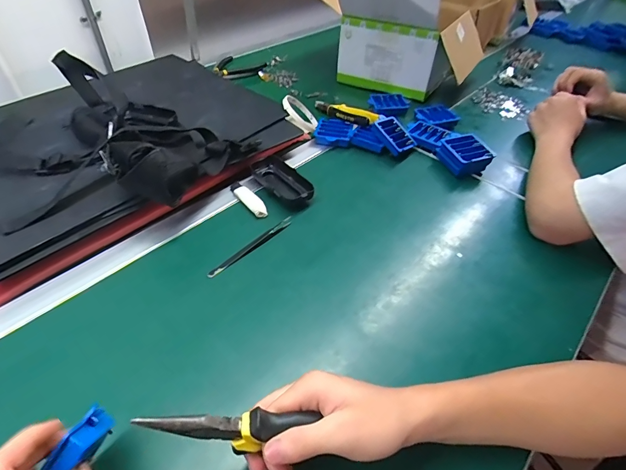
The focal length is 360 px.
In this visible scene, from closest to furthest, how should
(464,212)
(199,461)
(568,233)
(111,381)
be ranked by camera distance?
(199,461)
(111,381)
(568,233)
(464,212)

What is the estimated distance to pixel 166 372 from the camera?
366 mm

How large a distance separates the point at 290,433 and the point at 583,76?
0.632 metres

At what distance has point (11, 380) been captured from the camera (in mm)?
358

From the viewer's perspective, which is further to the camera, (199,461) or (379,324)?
(379,324)

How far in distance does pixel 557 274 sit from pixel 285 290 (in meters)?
0.343

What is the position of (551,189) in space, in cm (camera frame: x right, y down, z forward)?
(32.2, -6.1, 48.7)

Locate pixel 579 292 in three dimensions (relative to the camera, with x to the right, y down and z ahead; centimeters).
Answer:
(32.6, 7.1, 44.2)

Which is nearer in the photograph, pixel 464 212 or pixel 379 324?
pixel 379 324

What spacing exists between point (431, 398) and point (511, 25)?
1033 mm

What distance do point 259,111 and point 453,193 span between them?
1.163 feet

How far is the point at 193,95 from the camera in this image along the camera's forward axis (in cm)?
67.7

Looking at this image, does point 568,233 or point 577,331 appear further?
point 568,233

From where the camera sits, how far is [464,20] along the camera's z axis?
754mm

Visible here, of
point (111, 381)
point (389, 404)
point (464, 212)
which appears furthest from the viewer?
point (464, 212)

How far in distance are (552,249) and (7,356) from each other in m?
0.642

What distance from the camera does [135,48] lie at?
1010 mm

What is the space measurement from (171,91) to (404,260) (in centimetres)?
54.0

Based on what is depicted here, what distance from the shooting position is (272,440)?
0.248 meters

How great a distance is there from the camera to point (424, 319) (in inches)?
15.70

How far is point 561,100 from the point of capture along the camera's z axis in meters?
0.559

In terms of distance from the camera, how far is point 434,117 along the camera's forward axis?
27.06 inches

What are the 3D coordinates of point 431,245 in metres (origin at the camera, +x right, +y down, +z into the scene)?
(0.158, 0.014, 0.481)
